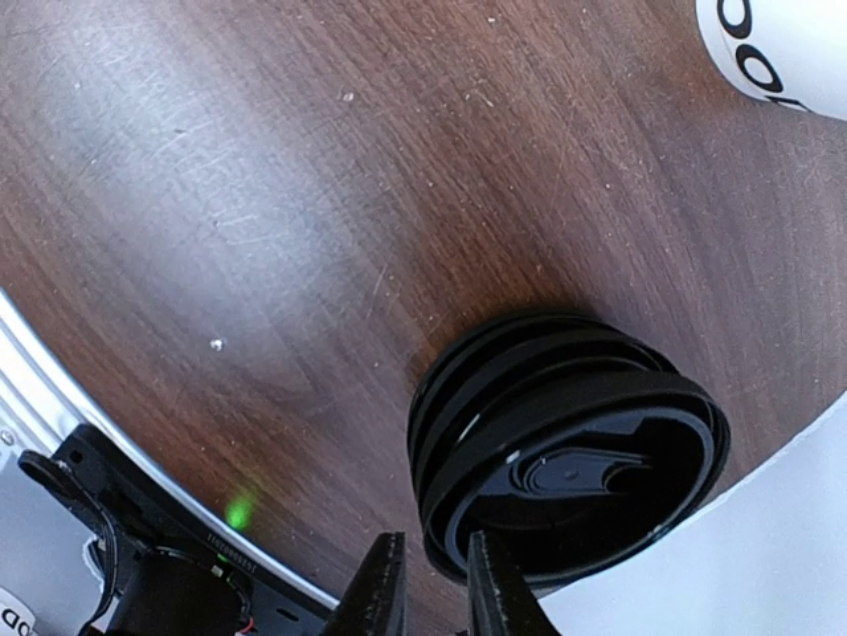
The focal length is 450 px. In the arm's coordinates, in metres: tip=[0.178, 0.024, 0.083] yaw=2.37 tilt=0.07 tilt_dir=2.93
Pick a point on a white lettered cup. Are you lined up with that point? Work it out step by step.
White lettered cup: pixel (781, 49)
Spot straight below the gripper: (434, 524)
Gap right in the picture ≈ 0.101 m
Gap up in the picture ≈ 0.122 m
Picture right, in the arm's axes = (cos(yaw), sin(yaw)) = (cos(2.37), sin(2.37)) = (-0.717, 0.697)
Picture up, in the arm's axes = (-sin(yaw), cos(yaw)) = (-0.697, -0.717)
Move = gap right * picture right + gap up * picture up = 0.101 * (-0.717, 0.697) + 0.122 * (-0.697, -0.717) = (-0.157, -0.017) m
Target = tip + move = (0.178, 0.024) + (-0.157, -0.017) = (0.021, 0.007) m
Length of the move = sqrt((-0.157)^2 + (-0.017)^2) = 0.158 m
Lined up (within 0.02 m)? 0.158 >= 0.02, so no
